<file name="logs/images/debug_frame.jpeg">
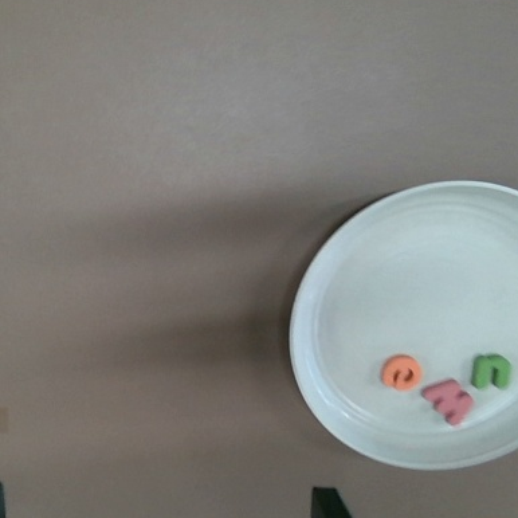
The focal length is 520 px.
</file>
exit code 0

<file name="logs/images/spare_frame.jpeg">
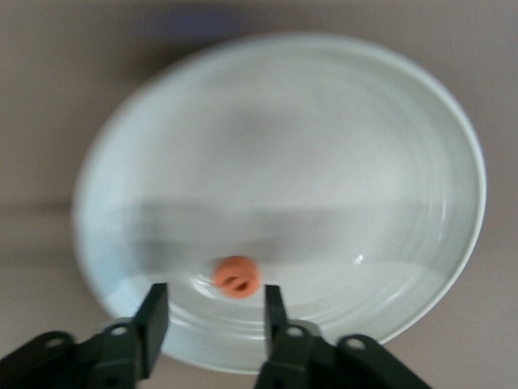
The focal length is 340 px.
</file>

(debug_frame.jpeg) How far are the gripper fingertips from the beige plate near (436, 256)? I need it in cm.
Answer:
It's 26.7cm.
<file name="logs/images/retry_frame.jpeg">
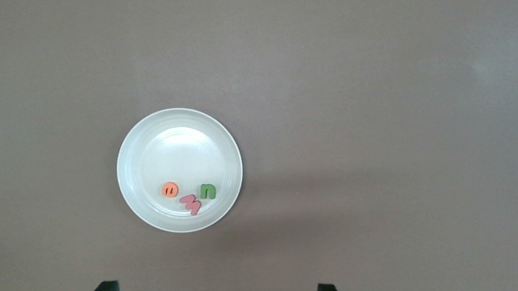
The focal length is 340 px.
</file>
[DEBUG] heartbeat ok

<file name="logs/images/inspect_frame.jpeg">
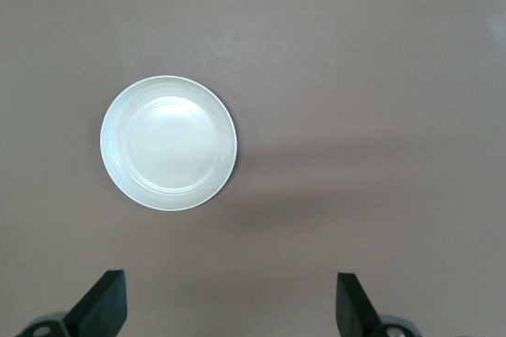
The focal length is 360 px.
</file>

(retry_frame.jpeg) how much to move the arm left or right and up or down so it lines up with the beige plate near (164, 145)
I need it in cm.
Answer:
Correction is 11.2cm to the left and 5.3cm up.
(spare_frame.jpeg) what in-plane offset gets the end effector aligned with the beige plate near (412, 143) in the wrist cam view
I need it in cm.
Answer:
9.3cm to the right and 7.7cm up should do it.
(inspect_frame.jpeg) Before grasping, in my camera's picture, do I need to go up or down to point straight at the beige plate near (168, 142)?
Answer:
Up, in its own frame.
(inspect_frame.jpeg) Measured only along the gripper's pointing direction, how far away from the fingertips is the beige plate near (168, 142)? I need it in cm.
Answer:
38.0cm or so.
